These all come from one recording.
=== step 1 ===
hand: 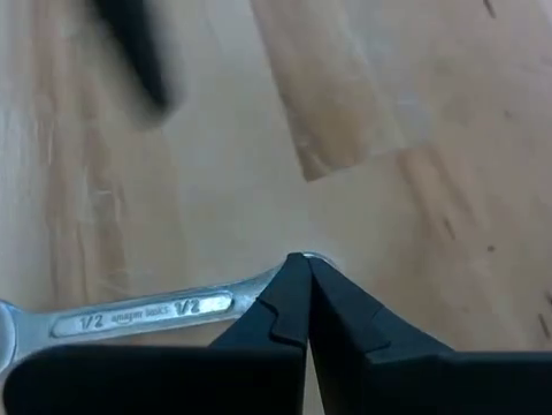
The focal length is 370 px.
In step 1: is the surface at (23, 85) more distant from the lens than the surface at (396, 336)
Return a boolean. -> True
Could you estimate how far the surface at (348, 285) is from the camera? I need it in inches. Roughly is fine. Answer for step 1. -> About 3 in
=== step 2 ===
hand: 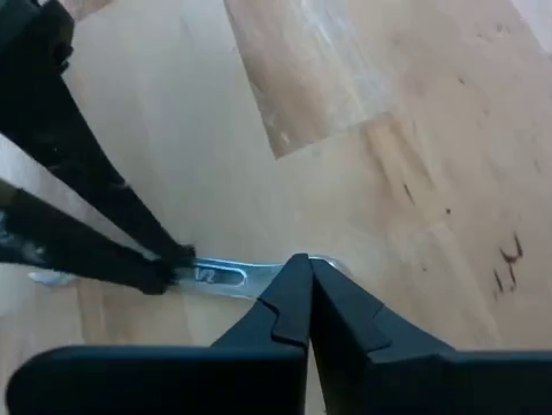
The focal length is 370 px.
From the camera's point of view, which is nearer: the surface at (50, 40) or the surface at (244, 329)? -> The surface at (244, 329)
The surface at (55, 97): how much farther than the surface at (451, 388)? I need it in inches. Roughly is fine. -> About 3 in
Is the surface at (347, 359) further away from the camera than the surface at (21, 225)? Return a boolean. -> False
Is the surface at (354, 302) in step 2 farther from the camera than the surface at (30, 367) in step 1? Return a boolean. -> True
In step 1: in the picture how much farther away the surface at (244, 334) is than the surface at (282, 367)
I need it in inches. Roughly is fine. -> About 1 in
